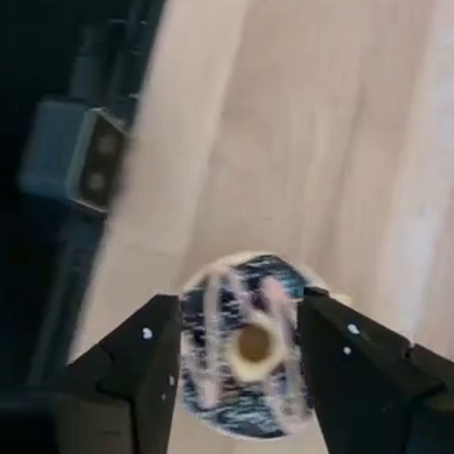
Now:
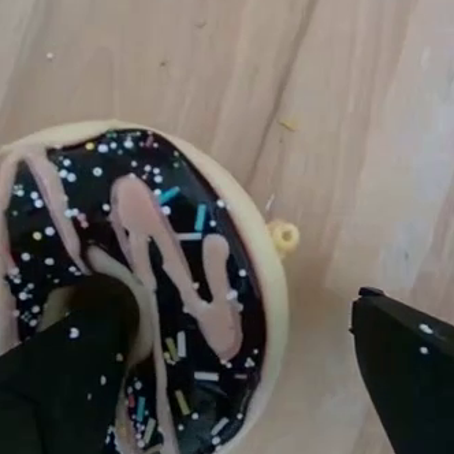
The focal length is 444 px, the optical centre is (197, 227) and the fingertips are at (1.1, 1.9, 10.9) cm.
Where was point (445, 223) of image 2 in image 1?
[429, 289]
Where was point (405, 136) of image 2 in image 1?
[401, 243]
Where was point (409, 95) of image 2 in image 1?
[401, 220]
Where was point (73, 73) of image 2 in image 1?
[223, 226]
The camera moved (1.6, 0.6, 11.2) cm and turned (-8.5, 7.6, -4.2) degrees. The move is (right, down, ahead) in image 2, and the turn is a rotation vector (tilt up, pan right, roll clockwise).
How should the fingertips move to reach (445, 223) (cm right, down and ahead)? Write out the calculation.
In image 1: (429, 289)
Lens distortion: small
Corrected for the turn = (429, 289) rotated by (8.5, -7.6, 4.2) degrees = (354, 235)
Parallax in x = 354 - 445 = -91 px
Pixels from centre = 354 - 197 = 157 px
Depth = (focal length * move right - pixels from centre * move ahead) / parallax = (444 * 1.6 - 157 * 11.2) / (-91) = (710.4 - 1758.4) / (-91) = -1048 / (-91) = 11.5 cm
Right of the camera = (x - centre x) * depth / focal length = (445 - 197) * 11.5 / 444 = 6.4 cm
Down from the camera = (y - centre y) * depth / focal length = (223 - 227) * 11.5 / 444 = -0.1 cm
Offset = (right, down, depth) - fingertips = (6.4, -0.1, 11.5) - (1.1, 1.9, 10.9) = (5.3, -2.0, 0.6) cm
Between the fingers? no
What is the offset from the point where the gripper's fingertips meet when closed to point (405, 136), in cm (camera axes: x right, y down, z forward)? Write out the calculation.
In image 1: (401, 243)
Lens distortion: small
Corrected for the turn = (401, 243) rotated by (8.5, -7.6, 4.2) degrees = (335, 190)
Parallax in x = 335 - 405 = -70 px
Pixels from centre = 335 - 197 = 138 px
Depth = (focal length * move right - pixels from centre * move ahead) / parallax = (444 * 1.6 - 138 * 11.2) / (-70) = (710.4 - 1545.6) / (-70) = -835.2 / (-70) = 11.9 cm
Right of the camera = (x - centre x) * depth / focal length = (405 - 197) * 11.9 / 444 = 5.6 cm
Down from the camera = (y - centre y) * depth / focal length = (136 - 227) * 11.9 / 444 = -2.4 cm
Offset = (right, down, depth) - fingertips = (5.6, -2.4, 11.9) - (1.1, 1.9, 10.9) = (4.5, -4.3, 1.0) cm
Between the fingers? no
